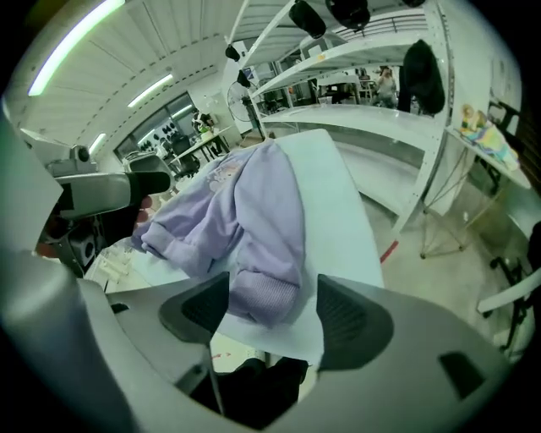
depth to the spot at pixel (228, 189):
25 centimeters
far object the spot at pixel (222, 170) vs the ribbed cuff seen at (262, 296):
the spot at pixel (222, 170)
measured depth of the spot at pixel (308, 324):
9 centimeters
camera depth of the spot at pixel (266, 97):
367 centimeters
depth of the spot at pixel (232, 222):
21 centimeters
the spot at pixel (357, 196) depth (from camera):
17 centimeters
